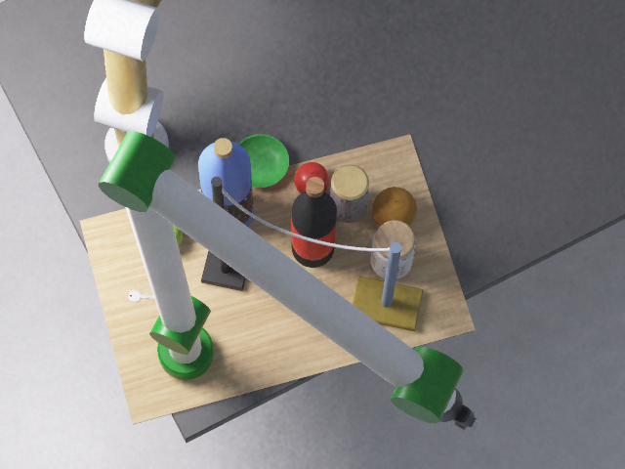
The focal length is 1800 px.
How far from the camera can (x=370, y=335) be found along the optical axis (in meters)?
2.42

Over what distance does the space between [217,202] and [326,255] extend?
0.37 metres

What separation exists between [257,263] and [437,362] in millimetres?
283

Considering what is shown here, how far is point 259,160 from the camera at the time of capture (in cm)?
326.2

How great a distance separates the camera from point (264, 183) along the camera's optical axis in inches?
127.62

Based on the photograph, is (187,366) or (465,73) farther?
(465,73)

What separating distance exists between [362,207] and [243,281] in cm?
24.8

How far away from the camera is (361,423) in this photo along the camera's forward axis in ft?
12.63

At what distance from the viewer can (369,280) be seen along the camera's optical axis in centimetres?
317.4

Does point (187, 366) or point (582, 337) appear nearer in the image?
point (187, 366)

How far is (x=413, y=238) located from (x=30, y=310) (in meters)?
1.16

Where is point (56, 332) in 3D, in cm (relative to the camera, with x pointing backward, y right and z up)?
(-391.1, -55.7, -21.3)

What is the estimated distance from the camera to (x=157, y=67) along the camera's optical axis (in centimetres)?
333.1

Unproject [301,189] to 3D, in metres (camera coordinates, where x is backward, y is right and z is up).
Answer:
(-3.203, -0.020, 0.081)

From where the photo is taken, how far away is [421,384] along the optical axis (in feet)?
7.98

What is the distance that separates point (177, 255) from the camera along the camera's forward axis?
2646 millimetres

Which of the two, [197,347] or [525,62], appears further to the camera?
[525,62]
